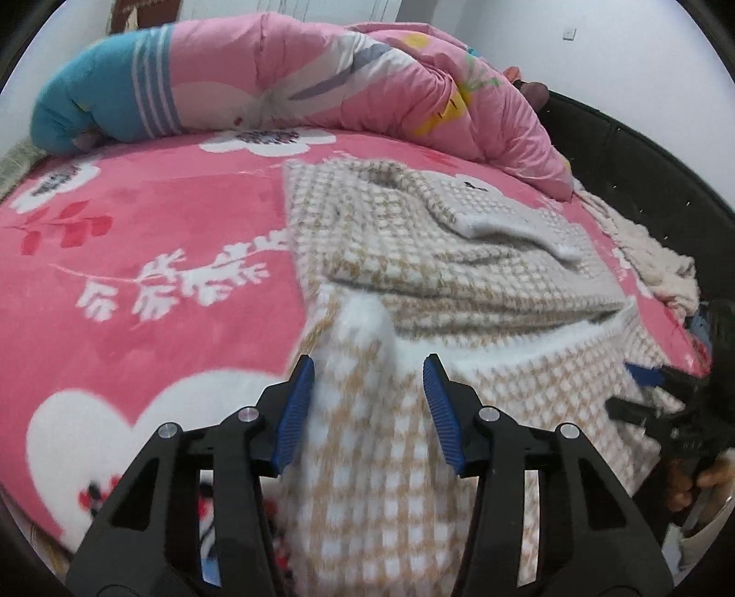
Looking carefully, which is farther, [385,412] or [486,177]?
[486,177]

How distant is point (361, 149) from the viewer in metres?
0.457

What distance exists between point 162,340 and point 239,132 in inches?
18.98

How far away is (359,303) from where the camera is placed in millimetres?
131

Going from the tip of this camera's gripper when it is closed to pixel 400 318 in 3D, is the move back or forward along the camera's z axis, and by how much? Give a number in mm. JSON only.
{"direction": "forward", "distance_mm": 34}

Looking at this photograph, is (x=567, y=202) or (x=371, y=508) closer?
(x=371, y=508)

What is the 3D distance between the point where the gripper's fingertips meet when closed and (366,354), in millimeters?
18

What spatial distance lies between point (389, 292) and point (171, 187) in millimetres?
276

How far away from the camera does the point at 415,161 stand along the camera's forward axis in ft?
1.541

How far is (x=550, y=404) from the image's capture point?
140mm

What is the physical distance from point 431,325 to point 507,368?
2.19 inches

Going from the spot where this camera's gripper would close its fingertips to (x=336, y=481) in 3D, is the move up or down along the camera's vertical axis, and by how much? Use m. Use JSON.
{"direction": "down", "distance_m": 0.035}

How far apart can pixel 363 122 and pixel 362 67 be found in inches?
5.12

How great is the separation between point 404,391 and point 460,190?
24.0cm

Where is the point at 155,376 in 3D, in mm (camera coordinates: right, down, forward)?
(-111, 44, 112)

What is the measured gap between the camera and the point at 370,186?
0.758ft

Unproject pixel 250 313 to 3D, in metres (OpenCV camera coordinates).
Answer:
(-0.071, 0.012, 0.158)

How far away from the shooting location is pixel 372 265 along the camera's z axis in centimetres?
16.3

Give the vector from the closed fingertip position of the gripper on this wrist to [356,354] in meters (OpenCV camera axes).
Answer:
(-0.005, -0.009, -0.017)

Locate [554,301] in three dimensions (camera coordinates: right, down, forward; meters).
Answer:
(0.150, 0.007, 0.194)

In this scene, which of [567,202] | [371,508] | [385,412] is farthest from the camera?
[567,202]

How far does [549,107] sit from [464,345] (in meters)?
1.429

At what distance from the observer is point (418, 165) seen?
1.512 ft

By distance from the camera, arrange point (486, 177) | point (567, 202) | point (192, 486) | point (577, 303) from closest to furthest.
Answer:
point (192, 486) → point (577, 303) → point (486, 177) → point (567, 202)

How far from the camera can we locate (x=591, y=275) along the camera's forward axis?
273mm

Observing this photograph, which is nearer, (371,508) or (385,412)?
(371,508)

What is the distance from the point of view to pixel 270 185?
28.1 centimetres
